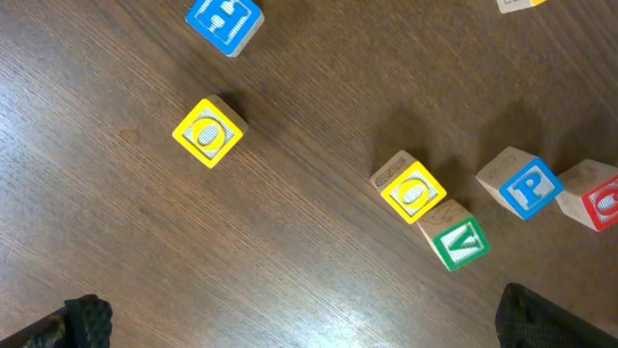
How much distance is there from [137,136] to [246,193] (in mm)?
81

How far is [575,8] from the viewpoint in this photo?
23.2 centimetres

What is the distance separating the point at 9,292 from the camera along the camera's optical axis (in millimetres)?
268

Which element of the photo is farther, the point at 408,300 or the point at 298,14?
the point at 408,300

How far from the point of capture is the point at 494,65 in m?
0.239

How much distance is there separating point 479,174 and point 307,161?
0.118 meters

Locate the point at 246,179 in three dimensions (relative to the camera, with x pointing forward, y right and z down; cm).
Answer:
(25.2, -4.3, 0.4)

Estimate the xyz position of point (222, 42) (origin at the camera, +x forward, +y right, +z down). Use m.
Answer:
(0.198, -0.046, -0.070)

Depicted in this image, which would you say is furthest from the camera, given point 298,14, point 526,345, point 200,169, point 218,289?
point 218,289

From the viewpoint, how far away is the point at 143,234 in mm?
259

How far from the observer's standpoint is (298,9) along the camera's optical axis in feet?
0.732

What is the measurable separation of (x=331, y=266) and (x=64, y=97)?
21.3 centimetres

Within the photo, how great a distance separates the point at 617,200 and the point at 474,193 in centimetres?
8.0

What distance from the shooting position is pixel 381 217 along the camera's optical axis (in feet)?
0.867

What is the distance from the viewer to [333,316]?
0.286 metres

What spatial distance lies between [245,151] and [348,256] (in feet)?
0.350

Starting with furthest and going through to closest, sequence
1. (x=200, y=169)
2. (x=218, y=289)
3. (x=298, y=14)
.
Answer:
1. (x=218, y=289)
2. (x=200, y=169)
3. (x=298, y=14)

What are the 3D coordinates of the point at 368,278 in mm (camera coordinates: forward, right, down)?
(278, 45, 79)

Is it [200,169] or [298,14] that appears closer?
[298,14]

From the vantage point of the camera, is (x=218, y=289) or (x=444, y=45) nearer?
(x=444, y=45)

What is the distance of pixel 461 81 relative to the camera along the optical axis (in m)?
0.240

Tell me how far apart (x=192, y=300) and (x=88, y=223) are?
9.4 centimetres

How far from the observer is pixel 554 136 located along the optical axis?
254mm
